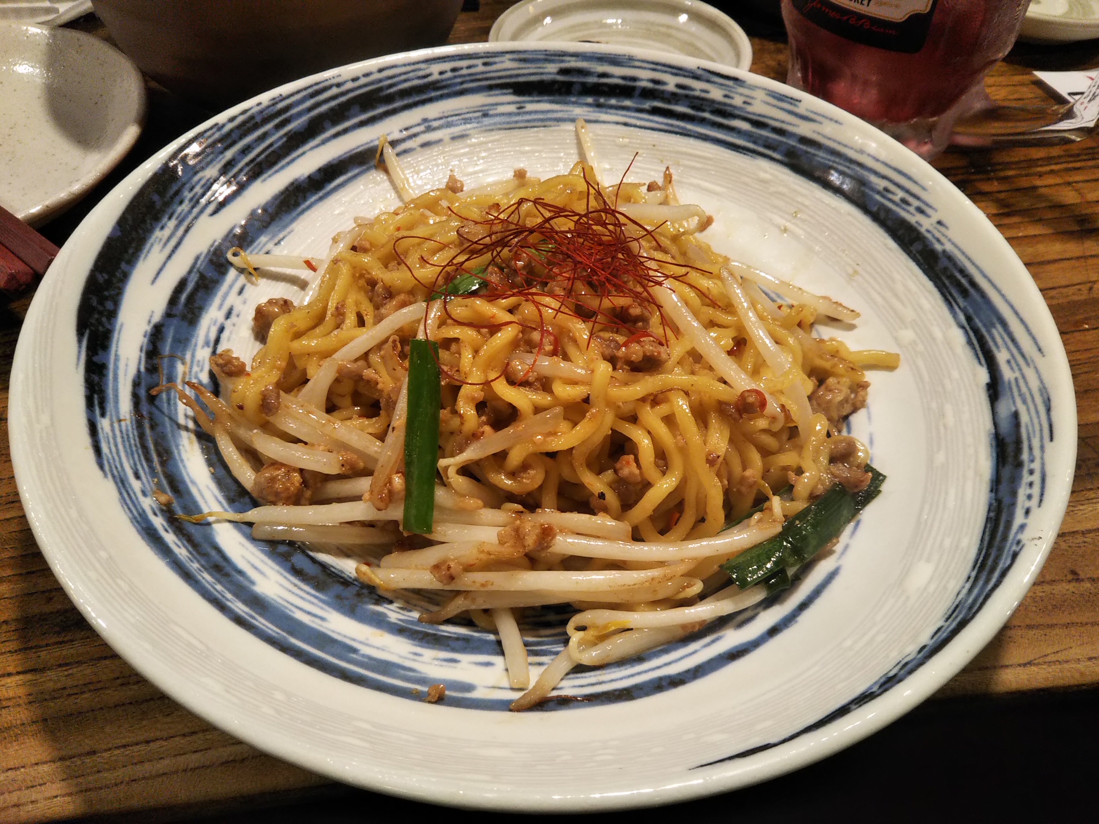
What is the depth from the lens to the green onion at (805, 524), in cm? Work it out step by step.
Edges: (735, 582), (884, 478)
True size parallel to the image plane ≈ 4.5 cm
Apparent size = √((884 - 735)² + (582 - 478)²) = 182 px
Focal length ≈ 950 px
Depth = focal length × true size / apparent size = 950 × 4.5 / 182 = 23.5 cm
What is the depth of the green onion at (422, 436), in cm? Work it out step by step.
Edges: (427, 340), (418, 533)
True size parallel to the image plane ≈ 4.7 cm
Apparent size = √((427 - 418)² + (533 - 340)²) = 193 px
Depth = focal length × true size / apparent size = 950 × 4.7 / 193 = 23.1 cm
